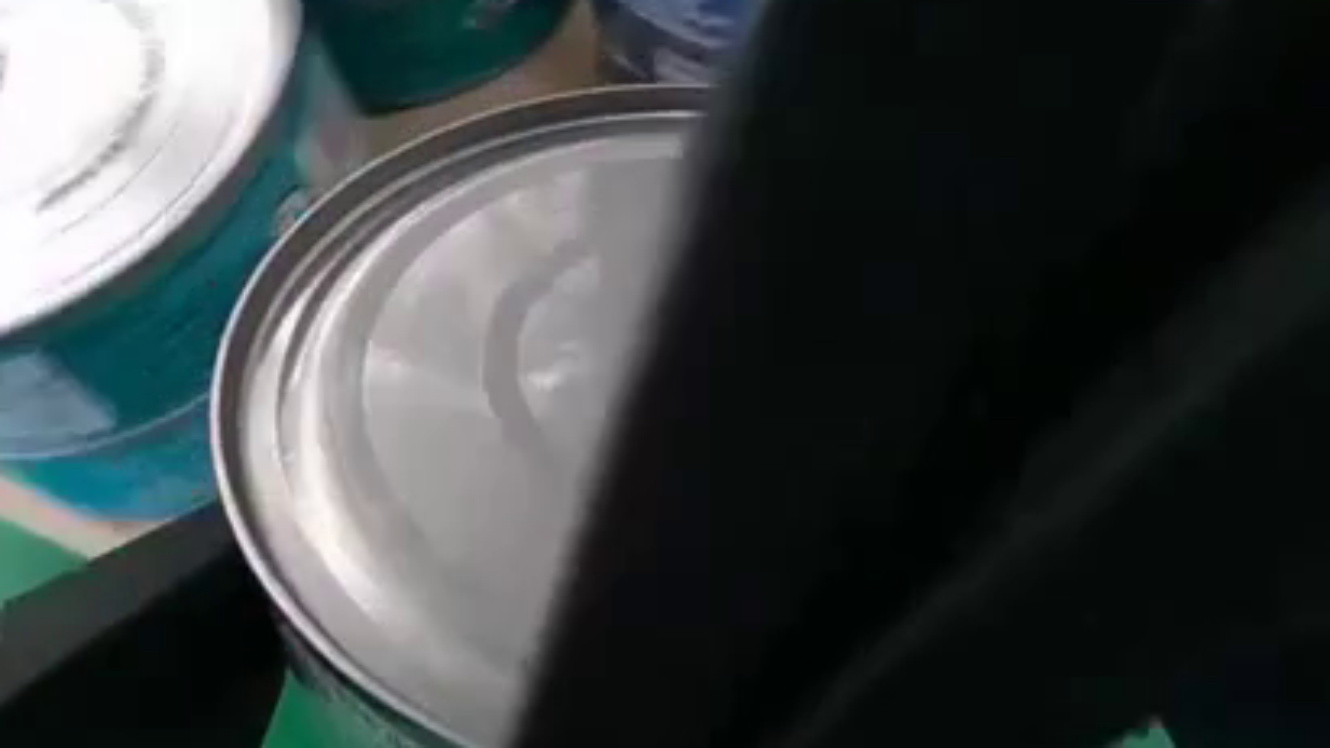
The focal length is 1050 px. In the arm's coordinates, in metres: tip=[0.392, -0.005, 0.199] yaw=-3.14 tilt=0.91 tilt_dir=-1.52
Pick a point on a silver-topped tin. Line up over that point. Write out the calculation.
Silver-topped tin: pixel (461, 442)
Going straight down, the gripper lands at: (711, 521)
Gap right in the image ≈ -0.020 m
Gap up in the image ≈ -0.004 m
Image right, in the arm's axes = (cos(yaw), sin(yaw)) = (cos(-3.14), sin(-3.14)) = (-1.000, -0.002)
Image up, in the arm's axes = (-sin(yaw), cos(yaw)) = (0.002, -1.000)
Move = gap right * image right + gap up * image up = -0.020 * (-1.000, -0.002) + (-0.004) * (0.002, -1.000) = (0.020, 0.004) m
Goal = tip + move = (0.392, -0.005) + (0.020, 0.004) = (0.412, -0.001) m
Distance to move = sqrt(0.020^2 + 0.004^2) = 0.02040 m
Lined up before the move (within 0.02 m)? 0.02040 >= 0.02, so no
